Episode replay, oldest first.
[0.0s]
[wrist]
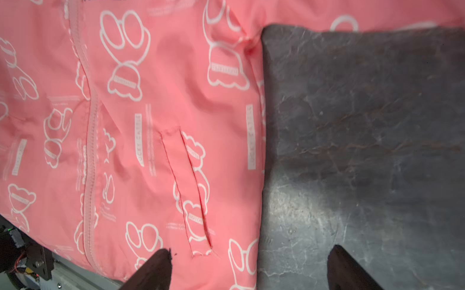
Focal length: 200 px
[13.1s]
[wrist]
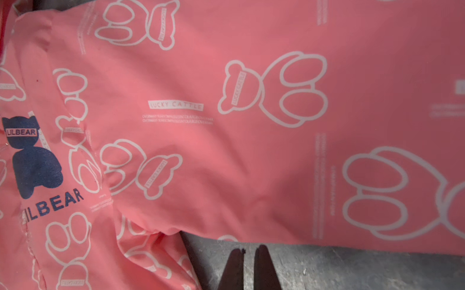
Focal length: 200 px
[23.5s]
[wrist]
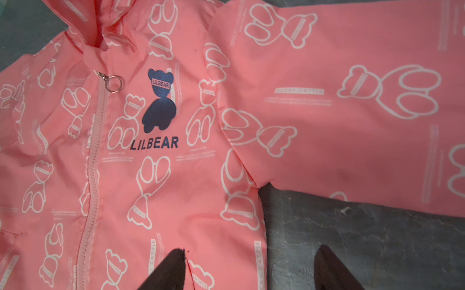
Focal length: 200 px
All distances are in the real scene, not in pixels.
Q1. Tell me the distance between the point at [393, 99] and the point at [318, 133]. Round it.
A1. about 0.06 metres

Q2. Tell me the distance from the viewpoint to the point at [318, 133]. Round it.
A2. about 0.16 metres

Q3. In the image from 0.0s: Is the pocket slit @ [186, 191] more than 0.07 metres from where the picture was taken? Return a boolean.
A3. true

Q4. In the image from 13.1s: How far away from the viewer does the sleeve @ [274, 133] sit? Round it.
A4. about 0.12 metres

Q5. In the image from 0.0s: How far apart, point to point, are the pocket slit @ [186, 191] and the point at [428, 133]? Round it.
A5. about 0.16 metres

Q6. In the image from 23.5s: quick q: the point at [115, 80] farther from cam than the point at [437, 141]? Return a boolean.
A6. true

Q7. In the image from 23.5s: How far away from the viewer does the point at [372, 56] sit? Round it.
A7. about 0.16 metres

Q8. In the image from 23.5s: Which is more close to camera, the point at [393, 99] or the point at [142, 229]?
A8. the point at [393, 99]

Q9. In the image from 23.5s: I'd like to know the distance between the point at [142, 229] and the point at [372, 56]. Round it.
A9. about 0.26 metres

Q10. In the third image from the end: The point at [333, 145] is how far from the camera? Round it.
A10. about 0.13 metres

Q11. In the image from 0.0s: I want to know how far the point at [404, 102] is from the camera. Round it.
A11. about 0.11 metres

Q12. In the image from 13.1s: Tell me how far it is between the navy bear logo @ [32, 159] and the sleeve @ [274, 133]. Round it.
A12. about 0.22 metres

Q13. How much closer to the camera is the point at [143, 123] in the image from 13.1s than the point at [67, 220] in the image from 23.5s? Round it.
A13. 0.10 metres

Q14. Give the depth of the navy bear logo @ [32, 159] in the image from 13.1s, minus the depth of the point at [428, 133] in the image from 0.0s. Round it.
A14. 0.09 metres

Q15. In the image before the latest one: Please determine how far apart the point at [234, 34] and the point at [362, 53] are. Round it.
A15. about 0.08 metres

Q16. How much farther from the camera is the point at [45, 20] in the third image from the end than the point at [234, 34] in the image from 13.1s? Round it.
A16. 0.09 metres

